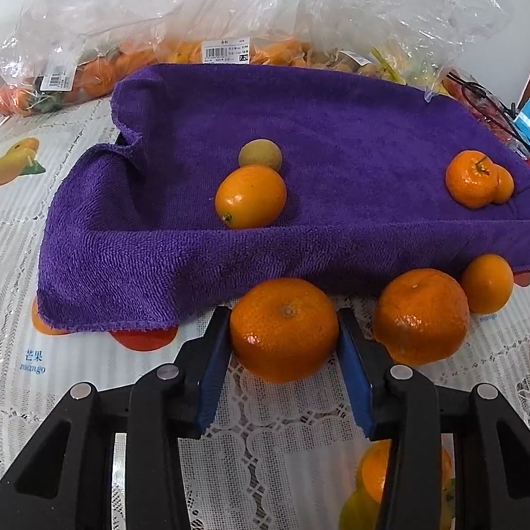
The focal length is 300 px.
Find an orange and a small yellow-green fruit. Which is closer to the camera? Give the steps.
Orange: pixel (284, 330), depth ~ 9.5 cm
Small yellow-green fruit: pixel (258, 154), depth ~ 16.9 cm
Depths: 9.5 < 16.9
Closer to the camera: orange
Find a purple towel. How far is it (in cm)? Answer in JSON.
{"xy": [336, 120], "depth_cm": 25.3}
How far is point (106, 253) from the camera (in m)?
0.10
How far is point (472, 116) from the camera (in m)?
0.26
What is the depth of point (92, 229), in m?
0.10
